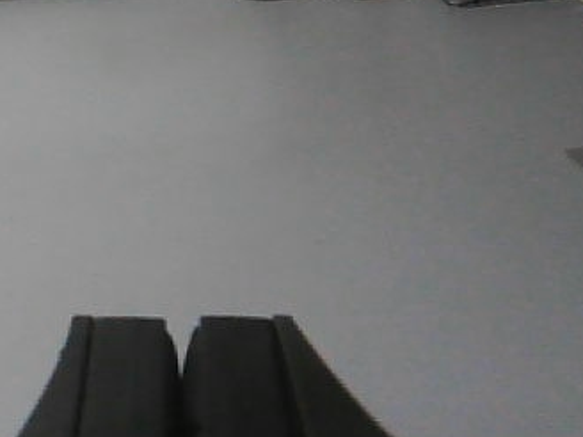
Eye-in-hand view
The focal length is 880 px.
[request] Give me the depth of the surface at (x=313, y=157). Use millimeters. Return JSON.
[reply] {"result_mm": 2231}
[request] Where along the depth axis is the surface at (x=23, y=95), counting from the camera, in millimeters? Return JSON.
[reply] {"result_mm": 2730}
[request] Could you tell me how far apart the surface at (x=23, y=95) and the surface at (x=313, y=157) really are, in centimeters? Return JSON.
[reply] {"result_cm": 106.2}
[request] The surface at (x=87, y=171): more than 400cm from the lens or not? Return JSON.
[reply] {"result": false}
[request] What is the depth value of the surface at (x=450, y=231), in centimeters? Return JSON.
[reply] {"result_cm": 189.0}
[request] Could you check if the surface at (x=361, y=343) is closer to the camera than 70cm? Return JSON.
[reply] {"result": false}
